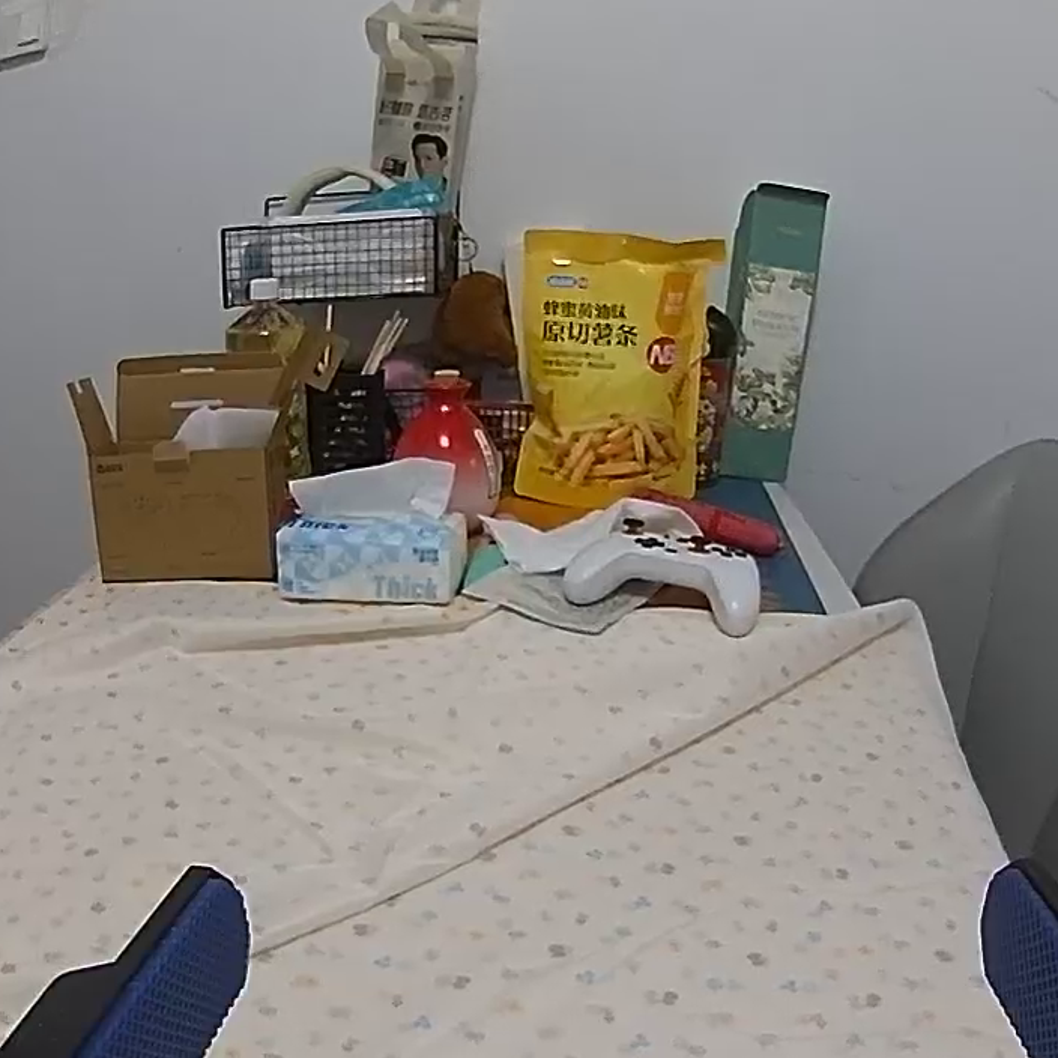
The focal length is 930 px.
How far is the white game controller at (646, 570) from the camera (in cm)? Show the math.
True size ≈ 14.7 cm
Edges: (573, 556), (759, 594)
Apparent size = sqrt((759 - 573)^2 + (594 - 556)^2) = 190 px
Distance from the camera = focal length * true size / apparent size = 930 * 14.7 / 190 = 72.0 cm
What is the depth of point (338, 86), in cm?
97.5
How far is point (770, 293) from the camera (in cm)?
101.4
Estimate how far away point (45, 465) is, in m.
1.172
